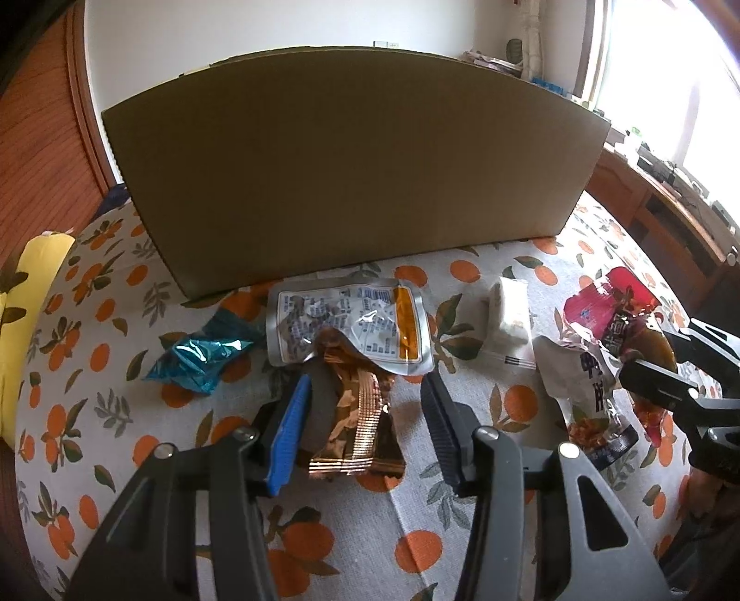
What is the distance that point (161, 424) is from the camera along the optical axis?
10.4 cm

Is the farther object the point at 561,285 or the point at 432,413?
the point at 561,285

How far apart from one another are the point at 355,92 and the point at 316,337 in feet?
0.341

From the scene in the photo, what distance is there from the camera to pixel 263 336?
13.7 cm

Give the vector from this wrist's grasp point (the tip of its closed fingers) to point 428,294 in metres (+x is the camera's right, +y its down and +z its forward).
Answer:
(0.035, -0.042, 0.033)

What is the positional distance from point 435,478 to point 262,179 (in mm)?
147

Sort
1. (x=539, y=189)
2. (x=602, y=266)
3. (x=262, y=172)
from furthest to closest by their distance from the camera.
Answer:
(x=602, y=266) → (x=539, y=189) → (x=262, y=172)

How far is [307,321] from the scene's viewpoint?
0.129 meters

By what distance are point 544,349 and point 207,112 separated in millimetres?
188

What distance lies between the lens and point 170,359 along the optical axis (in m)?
0.100

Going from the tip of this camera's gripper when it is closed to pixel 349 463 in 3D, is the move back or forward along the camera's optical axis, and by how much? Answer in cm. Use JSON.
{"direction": "back", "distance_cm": 4.5}

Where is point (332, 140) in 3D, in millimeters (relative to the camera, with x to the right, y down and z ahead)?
(-15, -68, 102)

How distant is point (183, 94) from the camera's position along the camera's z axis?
64 mm

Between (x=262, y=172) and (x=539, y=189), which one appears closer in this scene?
(x=262, y=172)

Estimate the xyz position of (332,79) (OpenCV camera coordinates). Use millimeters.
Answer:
(-13, -83, 79)

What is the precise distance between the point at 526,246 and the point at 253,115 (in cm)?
20.8

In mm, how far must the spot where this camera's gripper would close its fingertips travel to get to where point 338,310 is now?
35

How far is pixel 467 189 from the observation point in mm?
145

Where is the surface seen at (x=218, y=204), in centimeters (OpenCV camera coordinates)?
(-6.6, -4.6, 10.9)

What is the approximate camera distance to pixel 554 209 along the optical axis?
0.591ft

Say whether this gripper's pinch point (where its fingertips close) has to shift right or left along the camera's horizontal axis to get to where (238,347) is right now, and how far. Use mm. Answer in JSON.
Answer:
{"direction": "left", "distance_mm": 62}

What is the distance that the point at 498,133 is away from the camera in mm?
116

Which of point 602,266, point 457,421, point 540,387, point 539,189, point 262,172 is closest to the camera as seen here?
point 457,421

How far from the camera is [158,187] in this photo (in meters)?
0.089

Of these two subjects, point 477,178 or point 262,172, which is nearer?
point 262,172

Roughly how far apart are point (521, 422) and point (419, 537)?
0.073 meters

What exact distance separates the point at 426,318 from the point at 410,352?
0.079ft
